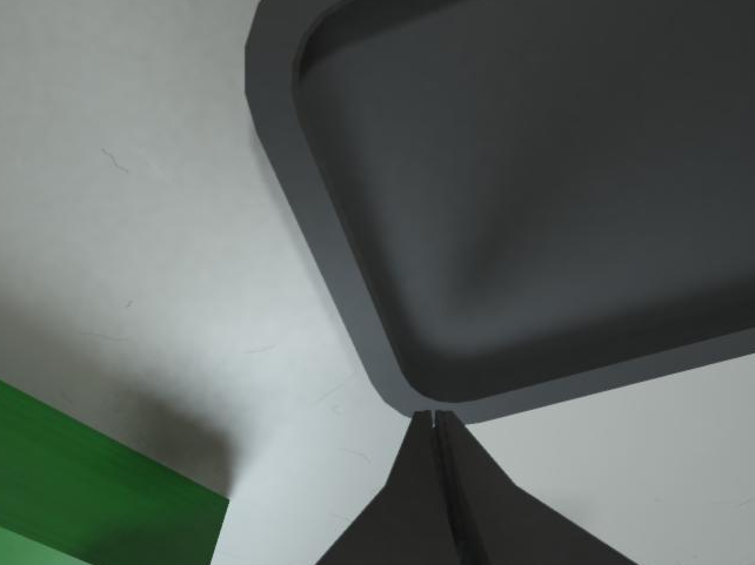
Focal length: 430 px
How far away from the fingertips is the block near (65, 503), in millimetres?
approx 95 millimetres
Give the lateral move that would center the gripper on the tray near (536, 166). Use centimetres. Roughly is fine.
That's 2 centimetres to the right.
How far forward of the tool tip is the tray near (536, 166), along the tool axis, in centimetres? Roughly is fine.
About 2 centimetres along the axis.
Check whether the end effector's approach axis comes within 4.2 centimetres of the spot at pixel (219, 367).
no
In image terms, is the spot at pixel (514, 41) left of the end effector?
no
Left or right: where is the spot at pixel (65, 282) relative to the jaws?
Easy: left.
